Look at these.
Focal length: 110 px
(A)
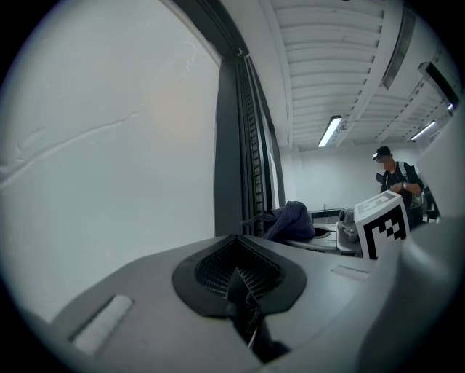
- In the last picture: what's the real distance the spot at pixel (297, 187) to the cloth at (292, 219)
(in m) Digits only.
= 3.20
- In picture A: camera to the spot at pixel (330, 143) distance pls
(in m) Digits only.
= 2.58
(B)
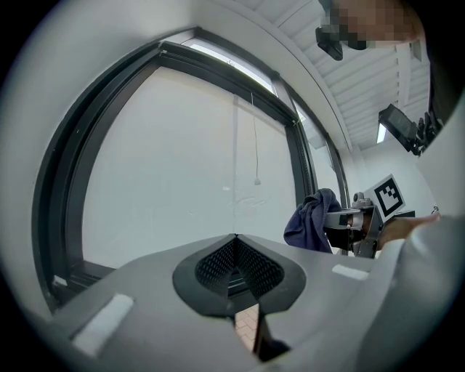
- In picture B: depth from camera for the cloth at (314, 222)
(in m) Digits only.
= 0.16
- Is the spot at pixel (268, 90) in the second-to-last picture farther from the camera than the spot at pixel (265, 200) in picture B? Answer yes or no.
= Yes.
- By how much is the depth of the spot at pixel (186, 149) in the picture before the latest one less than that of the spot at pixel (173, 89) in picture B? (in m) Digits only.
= 0.16
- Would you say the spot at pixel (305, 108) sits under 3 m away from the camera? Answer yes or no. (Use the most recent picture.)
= Yes.
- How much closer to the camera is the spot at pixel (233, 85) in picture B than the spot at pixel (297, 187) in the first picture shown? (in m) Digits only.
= 2.43
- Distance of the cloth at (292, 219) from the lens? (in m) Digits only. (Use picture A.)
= 0.13
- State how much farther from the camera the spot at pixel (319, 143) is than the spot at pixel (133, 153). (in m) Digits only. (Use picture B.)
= 1.38
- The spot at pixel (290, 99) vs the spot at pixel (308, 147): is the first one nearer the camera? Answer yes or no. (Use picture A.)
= Yes.
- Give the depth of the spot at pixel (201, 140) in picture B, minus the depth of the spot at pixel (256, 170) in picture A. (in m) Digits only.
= 0.14
